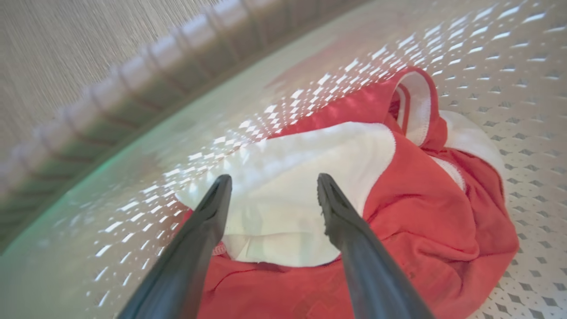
How much distance separates the camera from the spot at (98, 92)?

20.5 cm

Can you tell how far the spot at (106, 73) is from the camera?

20.4 cm

Find the depth of the spot at (87, 95).

20.6 cm

Give me the depth of the spot at (111, 67).

20.4 cm

